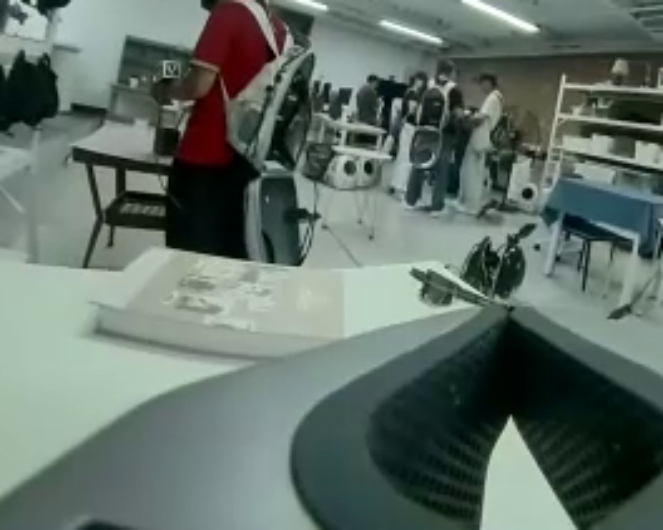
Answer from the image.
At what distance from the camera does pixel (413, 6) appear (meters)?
4.24 meters.

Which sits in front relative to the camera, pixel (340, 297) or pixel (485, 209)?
Pixel (340, 297).

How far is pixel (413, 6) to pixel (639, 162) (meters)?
3.61 meters.

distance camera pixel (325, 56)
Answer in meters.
4.63 meters.

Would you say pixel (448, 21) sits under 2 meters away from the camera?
No.

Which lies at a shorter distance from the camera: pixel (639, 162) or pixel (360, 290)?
Pixel (360, 290).

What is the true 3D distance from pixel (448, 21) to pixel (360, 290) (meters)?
4.99 meters.

